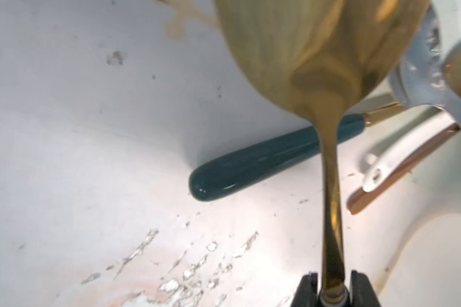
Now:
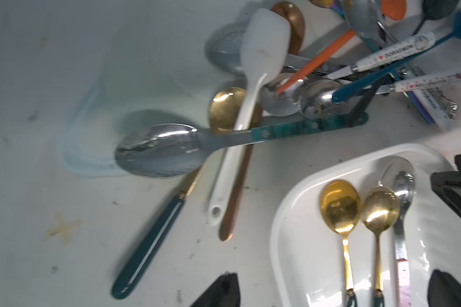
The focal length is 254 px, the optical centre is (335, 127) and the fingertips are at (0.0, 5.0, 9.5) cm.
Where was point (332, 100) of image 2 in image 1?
out of view
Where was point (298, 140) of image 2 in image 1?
out of view
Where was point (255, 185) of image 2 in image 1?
[417, 175]
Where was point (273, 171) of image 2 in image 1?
[440, 175]
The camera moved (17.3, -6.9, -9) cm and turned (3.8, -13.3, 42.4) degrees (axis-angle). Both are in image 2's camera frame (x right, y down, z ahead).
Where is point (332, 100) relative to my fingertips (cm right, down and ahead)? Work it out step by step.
Same point in image 1: out of view, so can't triangulate
Estimated depth ≈ 24.2 cm
Right of the camera ≈ -0.3 cm
Down from the camera ≈ -2.3 cm
Offset = (right, down, depth) − fingertips = (-0.3, -2.3, 24.2) − (0.0, 5.0, 9.5) = (-0.3, -7.3, 14.7) cm
Between the fingers? no
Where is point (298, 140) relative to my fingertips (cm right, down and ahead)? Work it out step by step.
Same point in image 1: out of view, so can't triangulate
Estimated depth ≈ 25.0 cm
Right of the camera = (x − centre x) × depth / focal length = (298 − 335) × 25.0 / 254 = -3.6 cm
Down from the camera = (y − centre y) × depth / focal length = (140 − 127) × 25.0 / 254 = 1.3 cm
Offset = (right, down, depth) − fingertips = (-3.6, 1.3, 25.0) − (0.0, 5.0, 9.5) = (-3.6, -3.7, 15.5) cm
Between the fingers? no
